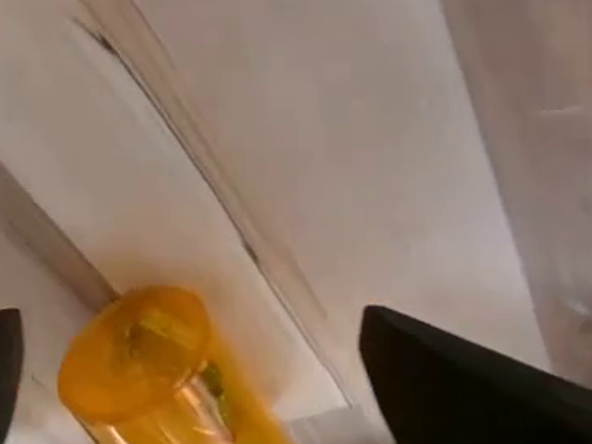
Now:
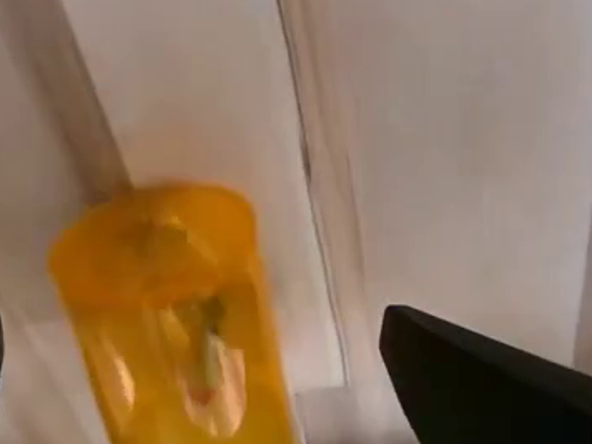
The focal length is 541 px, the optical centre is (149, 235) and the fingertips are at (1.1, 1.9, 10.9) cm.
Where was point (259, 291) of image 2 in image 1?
[226, 364]
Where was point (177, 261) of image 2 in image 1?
[161, 356]
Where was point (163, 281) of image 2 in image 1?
[152, 376]
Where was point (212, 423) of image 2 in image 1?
out of view
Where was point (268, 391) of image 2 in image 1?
[257, 433]
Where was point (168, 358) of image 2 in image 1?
[160, 430]
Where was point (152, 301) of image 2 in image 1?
[143, 399]
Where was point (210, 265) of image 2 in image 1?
[187, 351]
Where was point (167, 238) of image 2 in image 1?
[150, 339]
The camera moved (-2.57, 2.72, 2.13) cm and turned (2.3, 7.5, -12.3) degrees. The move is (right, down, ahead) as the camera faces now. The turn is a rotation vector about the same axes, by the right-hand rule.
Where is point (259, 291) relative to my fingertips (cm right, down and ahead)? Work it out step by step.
Match in image 1: (226, 364)
Lens distortion: small
Without the rotation = (226, 364) rotated by (-2.3, -7.5, 12.3) degrees = (124, 392)
Parallax in x = 124 - 259 = -135 px
Pixels from centre = 124 - 149 = -25 px
Depth = (focal length * move right - pixels from centre * move ahead) / parallax = (541 * (-2.57) - (-25) * 2.13) / (-135) = (-1390.37 - (-53.25)) / (-135) = -1337.12 / (-135) = 9.9 cm
Right of the camera = (x - centre x) * depth / focal length = (259 - 149) * 9.9 / 541 = 2.0 cm
Down from the camera = (y - centre y) * depth / focal length = (291 - 235) * 9.9 / 541 = 1.0 cm
From the fingertips = (right, down, depth) - fingertips = (2.0, 1.0, 9.9) - (1.1, 1.9, 10.9) = (0.9, -0.9, -1.0) cm
Between the fingers? maybe
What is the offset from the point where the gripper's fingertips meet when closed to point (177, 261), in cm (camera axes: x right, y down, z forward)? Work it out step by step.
Match in image 1: (161, 356)
Lens distortion: small
Without the rotation = (161, 356) rotated by (-2.3, -7.5, 12.3) degrees = (61, 372)
Parallax in x = 61 - 177 = -116 px
Pixels from centre = 61 - 149 = -88 px
Depth = (focal length * move right - pixels from centre * move ahead) / parallax = (541 * (-2.57) - (-88) * 2.13) / (-116) = (-1390.37 - (-187.44)) / (-116) = -1202.93 / (-116) = 10.4 cm
Right of the camera = (x - centre x) * depth / focal length = (177 - 149) * 10.4 / 541 = 0.5 cm
Down from the camera = (y - centre y) * depth / focal length = (261 - 235) * 10.4 / 541 = 0.5 cm
From the fingertips = (right, down, depth) - fingertips = (0.5, 0.5, 10.4) - (1.1, 1.9, 10.9) = (-0.6, -1.4, -0.5) cm
Between the fingers? maybe
